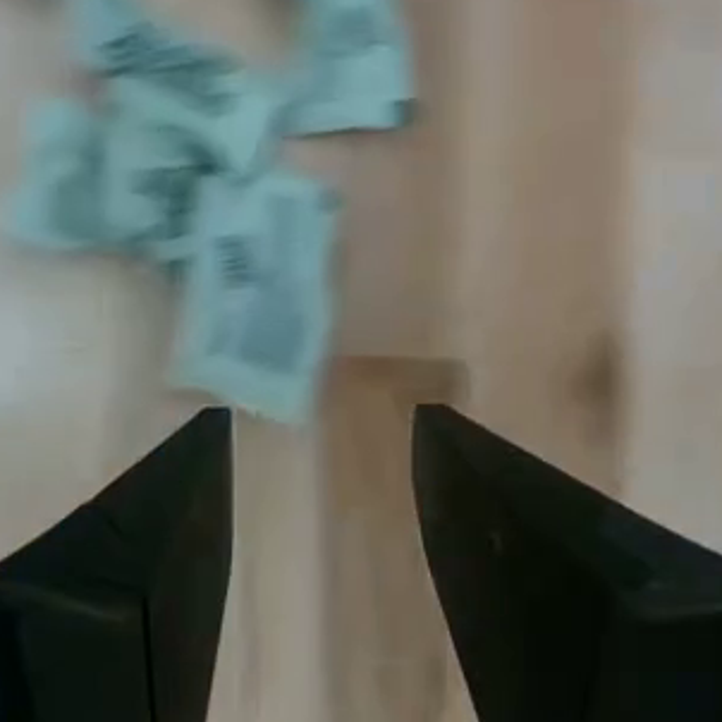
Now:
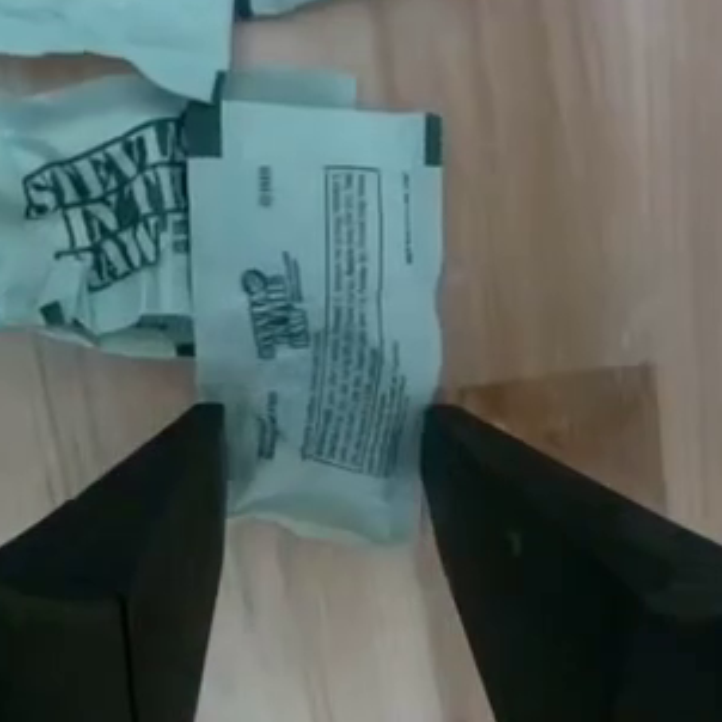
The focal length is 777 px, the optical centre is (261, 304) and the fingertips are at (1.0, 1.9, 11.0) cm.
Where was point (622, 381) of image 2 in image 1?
[441, 369]
